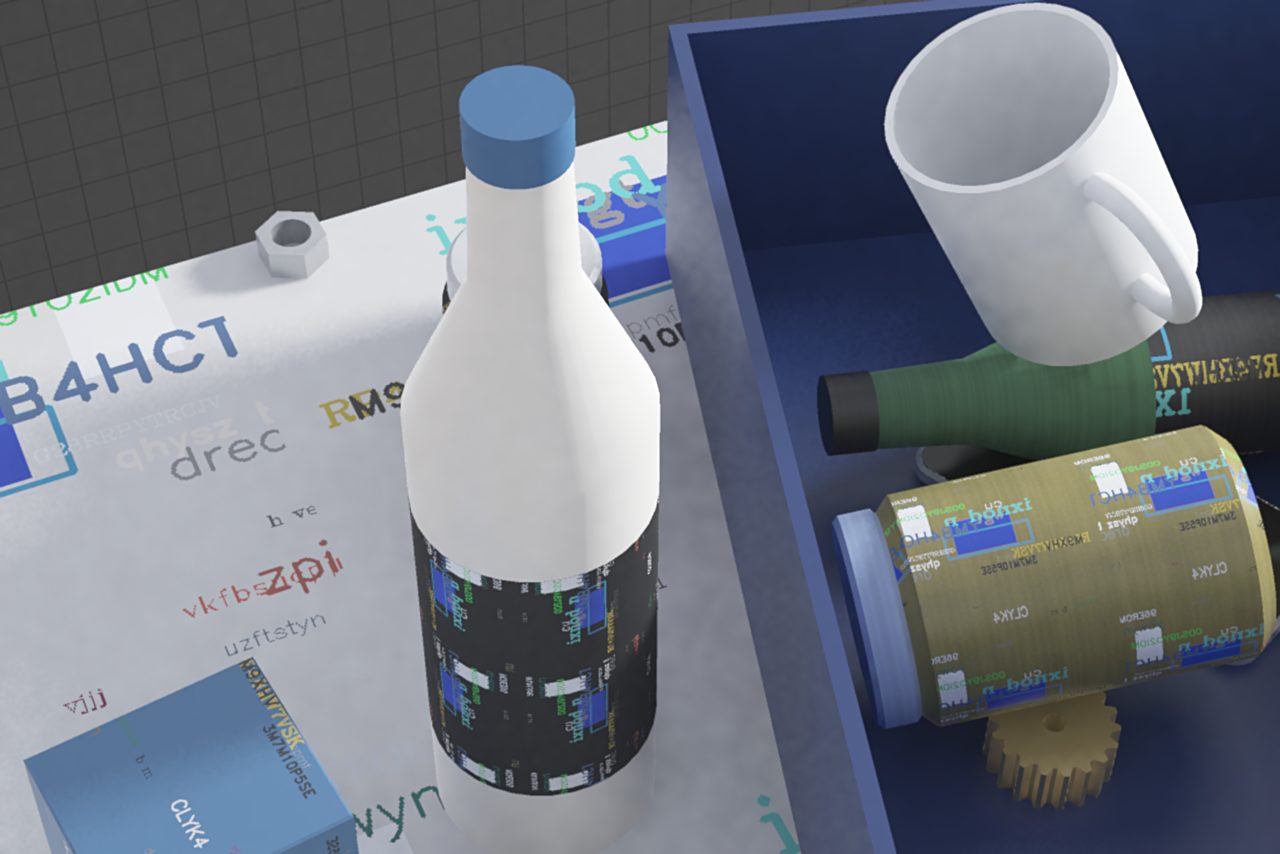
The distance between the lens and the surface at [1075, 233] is 86.7 cm.
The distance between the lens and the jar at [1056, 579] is 82.5 cm.
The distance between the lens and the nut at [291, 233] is 106.5 cm.
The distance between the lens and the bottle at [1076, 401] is 92.7 cm.
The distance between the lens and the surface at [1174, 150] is 105.6 cm.
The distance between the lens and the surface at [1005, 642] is 82.8 cm.
